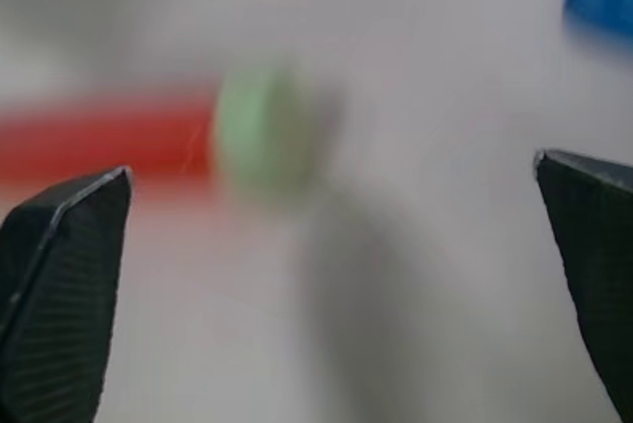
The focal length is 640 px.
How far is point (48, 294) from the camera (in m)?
0.066
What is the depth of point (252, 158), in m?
0.144
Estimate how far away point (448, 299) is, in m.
0.124
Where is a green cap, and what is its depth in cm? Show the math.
Position in the image: (263, 139)
Opposite edges: (263, 71), (263, 195)
Span in the image = 195 - 71 = 124 px
True span: about 3.0 cm
Depth = focal length * true span / span in the image = 640 * 3.0 / 124 = 15.5 cm
